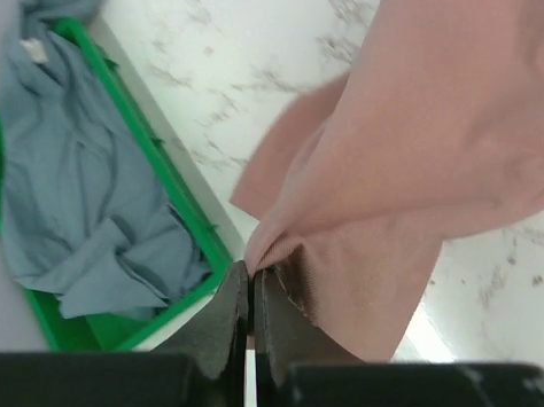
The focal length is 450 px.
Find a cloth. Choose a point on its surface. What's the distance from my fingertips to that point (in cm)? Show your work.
Where the fingertips would meet: at (252, 269), depth ≈ 14.9 cm
Cloth: at (94, 236), depth ≈ 54.0 cm
Ahead = object depth − fingertip depth = 54.0 − 14.9 = 39.1 cm
Right of the fingertips ≈ -19.5 cm
Down from the fingertips ≈ 1.0 cm
Straight-line distance = √(ahead² + right² + down²) = √(39.1² + (-19.5)² + 1.0²) = 43.7 cm
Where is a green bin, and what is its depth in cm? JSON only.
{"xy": [102, 331], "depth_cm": 55.5}
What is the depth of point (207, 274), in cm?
47.0
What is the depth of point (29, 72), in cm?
53.7
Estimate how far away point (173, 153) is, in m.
0.54
